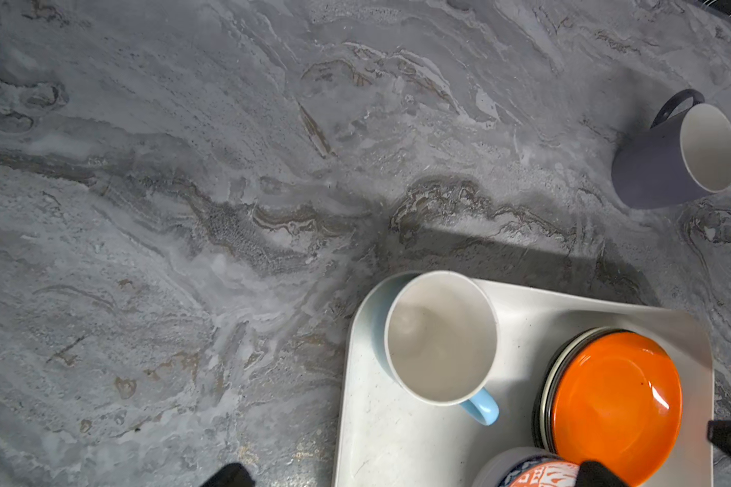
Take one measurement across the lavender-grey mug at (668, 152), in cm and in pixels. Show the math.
Actual size: about 9.1 cm
Edge pixels: (647, 129), (706, 195)
Apparent size = sqrt((706 - 647)^2 + (195 - 129)^2) = 89 px
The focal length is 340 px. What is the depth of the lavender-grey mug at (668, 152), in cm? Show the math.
Distance = focal length * actual size / apparent size = 340 * 9.1 / 89 = 34.8 cm
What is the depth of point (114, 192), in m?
0.268
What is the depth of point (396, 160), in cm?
34.0
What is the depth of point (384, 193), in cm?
33.4
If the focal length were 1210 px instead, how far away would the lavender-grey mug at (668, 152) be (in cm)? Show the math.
Distance = focal length * actual size / apparent size = 1210 * 9.1 / 89 = 123.7 cm
